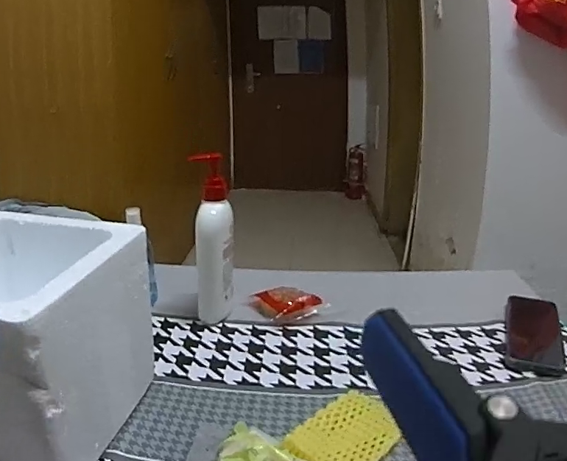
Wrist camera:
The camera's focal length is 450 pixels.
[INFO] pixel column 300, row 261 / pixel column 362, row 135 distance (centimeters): 176.3
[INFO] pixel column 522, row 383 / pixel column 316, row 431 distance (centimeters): 24.3
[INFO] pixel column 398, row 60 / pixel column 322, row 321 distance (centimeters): 254.2
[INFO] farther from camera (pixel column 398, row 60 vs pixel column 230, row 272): pixel column 398, row 60
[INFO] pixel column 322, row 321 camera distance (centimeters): 54.5
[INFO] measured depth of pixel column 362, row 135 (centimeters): 396.0
